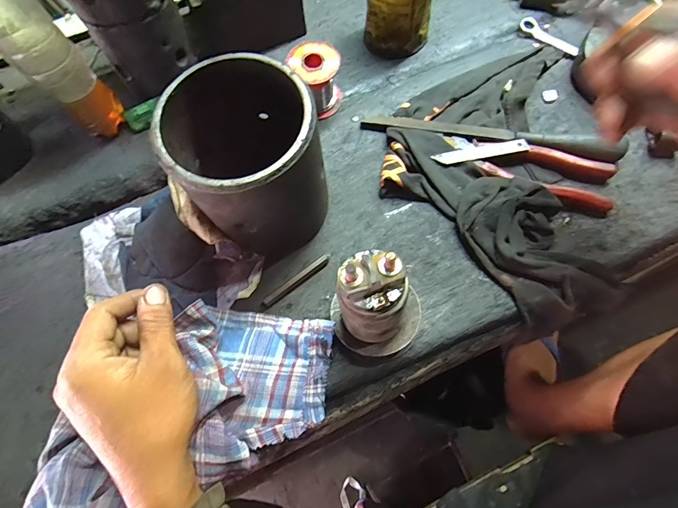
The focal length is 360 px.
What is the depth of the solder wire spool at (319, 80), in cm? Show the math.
Edges: (298, 44), (337, 110)
True size: about 8.0 cm
Size in pixels = sqrt((337 - 298)^2 + (110 - 44)^2) = 77 px
Distance from the camera = focal length * true size / size in pixels = 360 * 8.0 / 77 = 37.4 cm
